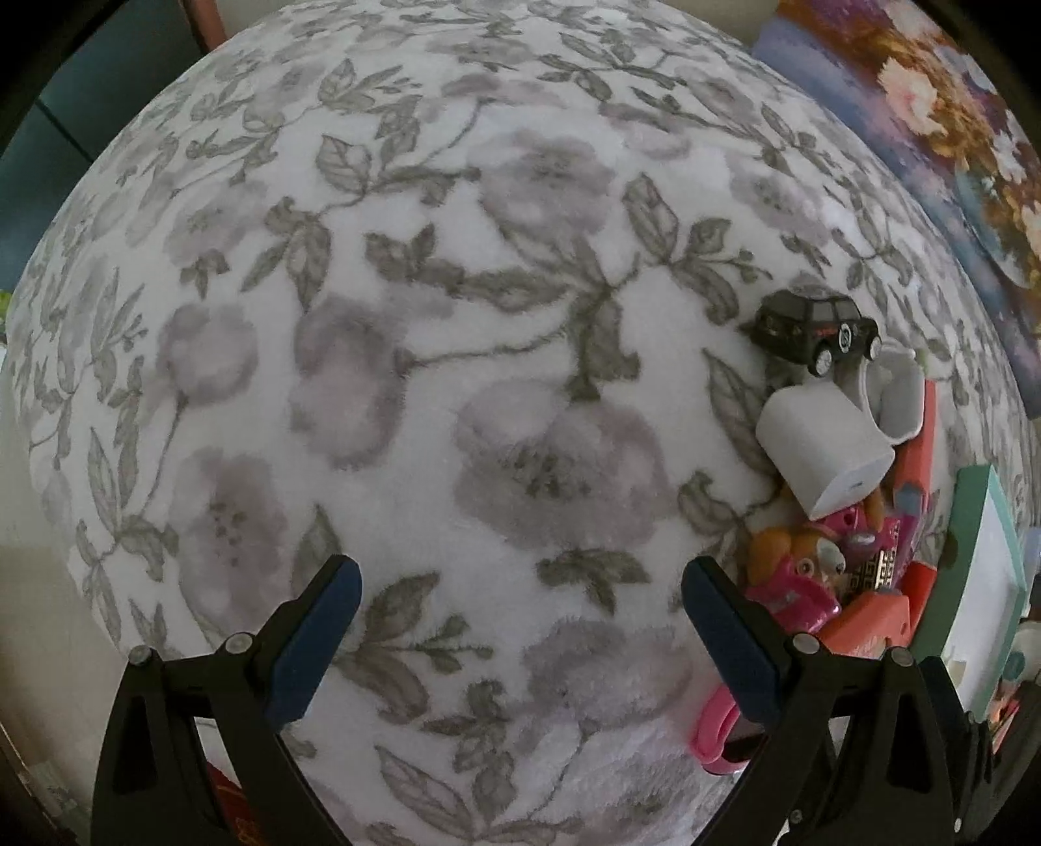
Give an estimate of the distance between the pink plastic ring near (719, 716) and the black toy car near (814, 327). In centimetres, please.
14.8
